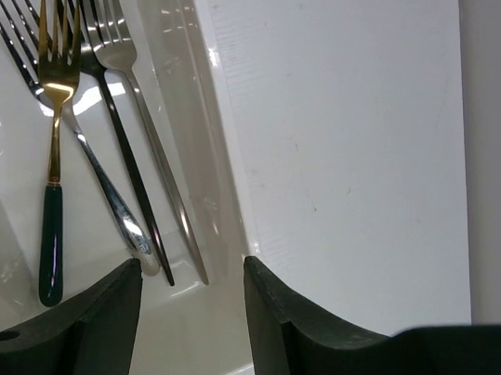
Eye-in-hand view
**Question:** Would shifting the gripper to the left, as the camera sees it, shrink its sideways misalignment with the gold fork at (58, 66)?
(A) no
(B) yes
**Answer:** B

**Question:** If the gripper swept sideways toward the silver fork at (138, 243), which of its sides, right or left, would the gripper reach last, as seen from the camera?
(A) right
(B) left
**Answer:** B

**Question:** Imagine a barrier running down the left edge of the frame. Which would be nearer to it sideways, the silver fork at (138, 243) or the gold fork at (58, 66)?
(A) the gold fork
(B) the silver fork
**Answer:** A

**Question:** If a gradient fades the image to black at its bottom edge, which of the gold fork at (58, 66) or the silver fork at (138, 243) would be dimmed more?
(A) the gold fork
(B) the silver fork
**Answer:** B

